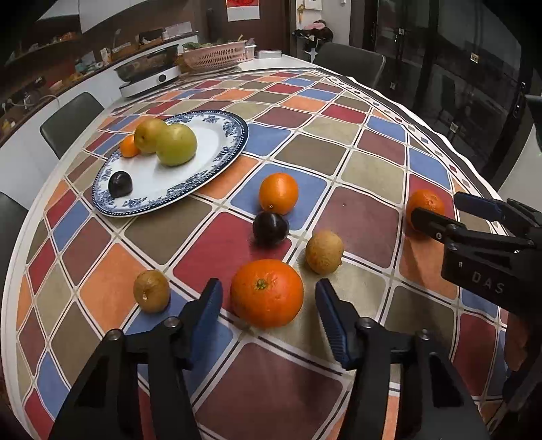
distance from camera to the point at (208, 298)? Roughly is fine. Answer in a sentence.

The distance between the camera and the point at (208, 298) comes out to 10cm.

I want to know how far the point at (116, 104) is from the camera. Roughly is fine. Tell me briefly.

From the lens, the point at (116, 104) is about 53cm away.

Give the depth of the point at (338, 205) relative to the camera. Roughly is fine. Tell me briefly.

From the lens, the point at (338, 205) is about 17cm away.

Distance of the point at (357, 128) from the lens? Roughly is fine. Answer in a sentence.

From where the picture was taken, the point at (357, 128) is about 26cm away.

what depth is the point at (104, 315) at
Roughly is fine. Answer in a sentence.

From the viewpoint of this photo, the point at (104, 315) is 12cm away.

